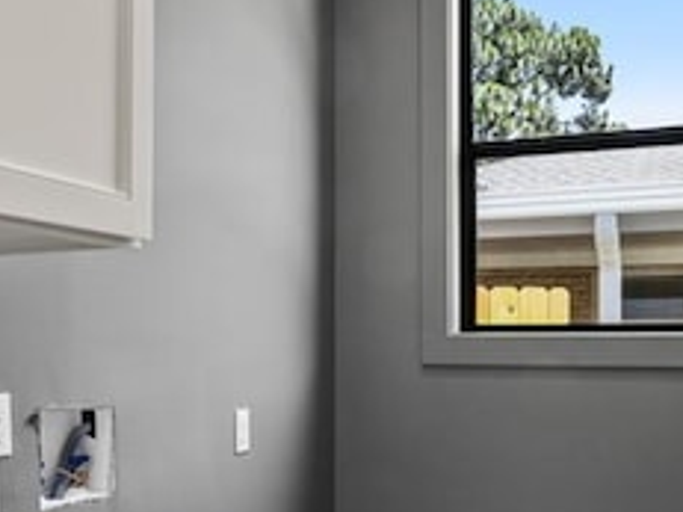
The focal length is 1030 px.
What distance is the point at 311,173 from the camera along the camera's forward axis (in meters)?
2.97

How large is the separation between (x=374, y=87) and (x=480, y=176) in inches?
16.0

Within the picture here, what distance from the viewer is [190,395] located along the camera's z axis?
232 cm

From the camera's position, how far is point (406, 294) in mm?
3013

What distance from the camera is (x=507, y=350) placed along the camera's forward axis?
287 centimetres

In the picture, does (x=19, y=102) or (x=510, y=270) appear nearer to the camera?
(x=19, y=102)

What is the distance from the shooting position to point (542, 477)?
2812 mm

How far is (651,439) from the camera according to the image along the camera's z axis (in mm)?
2719

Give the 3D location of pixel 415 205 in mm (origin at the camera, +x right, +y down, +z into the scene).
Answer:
(213, -137, 3027)

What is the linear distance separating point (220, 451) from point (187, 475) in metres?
0.15

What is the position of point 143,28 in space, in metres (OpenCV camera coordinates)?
(-0.30, -0.33, 1.60)

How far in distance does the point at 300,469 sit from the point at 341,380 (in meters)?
0.35

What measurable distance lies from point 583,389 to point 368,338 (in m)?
0.64

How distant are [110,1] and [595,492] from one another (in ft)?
6.15

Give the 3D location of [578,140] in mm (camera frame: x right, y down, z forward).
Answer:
(665, -314, 2980)

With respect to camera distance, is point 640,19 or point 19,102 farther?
point 640,19

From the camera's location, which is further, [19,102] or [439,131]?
[439,131]

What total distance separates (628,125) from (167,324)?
4.76ft

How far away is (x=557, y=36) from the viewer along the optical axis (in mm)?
3050

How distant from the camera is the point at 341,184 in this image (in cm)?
311

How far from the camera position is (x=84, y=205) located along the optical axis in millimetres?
1453
